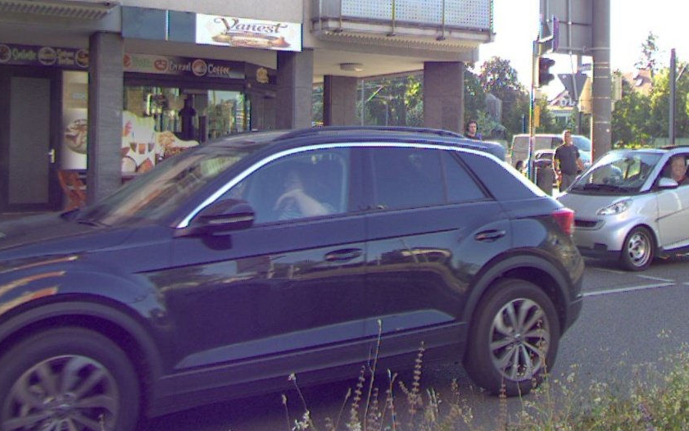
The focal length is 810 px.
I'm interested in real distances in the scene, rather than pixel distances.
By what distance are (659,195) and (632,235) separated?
662mm

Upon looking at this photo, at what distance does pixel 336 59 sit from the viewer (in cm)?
1796

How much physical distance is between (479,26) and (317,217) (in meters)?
12.5

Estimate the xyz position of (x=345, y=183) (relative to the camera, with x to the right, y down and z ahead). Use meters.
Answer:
(0.01, -0.19, 4.85)

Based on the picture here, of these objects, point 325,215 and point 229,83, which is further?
point 229,83

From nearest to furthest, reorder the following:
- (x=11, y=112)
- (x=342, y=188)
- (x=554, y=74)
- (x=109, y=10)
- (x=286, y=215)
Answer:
(x=286, y=215) → (x=342, y=188) → (x=109, y=10) → (x=11, y=112) → (x=554, y=74)

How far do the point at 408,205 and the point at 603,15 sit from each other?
16.0 metres

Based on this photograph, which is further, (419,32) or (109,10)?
(419,32)

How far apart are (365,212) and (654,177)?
7249mm

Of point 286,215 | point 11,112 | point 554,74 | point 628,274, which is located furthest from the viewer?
point 554,74

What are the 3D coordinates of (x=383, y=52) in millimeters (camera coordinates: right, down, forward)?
(815, -3278, 16603)

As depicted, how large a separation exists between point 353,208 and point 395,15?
34.9 ft

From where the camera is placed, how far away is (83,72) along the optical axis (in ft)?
45.1

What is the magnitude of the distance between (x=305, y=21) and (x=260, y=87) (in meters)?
4.08

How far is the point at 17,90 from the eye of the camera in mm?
15279

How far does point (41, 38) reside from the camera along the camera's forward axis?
15455 mm

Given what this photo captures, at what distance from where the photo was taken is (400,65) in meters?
19.4

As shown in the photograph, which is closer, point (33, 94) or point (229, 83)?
point (33, 94)

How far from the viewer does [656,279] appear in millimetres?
8856

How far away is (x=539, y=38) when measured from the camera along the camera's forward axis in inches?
610

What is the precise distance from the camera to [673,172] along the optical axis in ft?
38.4

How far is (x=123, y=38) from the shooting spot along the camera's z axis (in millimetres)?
15031

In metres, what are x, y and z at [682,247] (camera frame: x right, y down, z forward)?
(4.87, 0.45, 11.50)
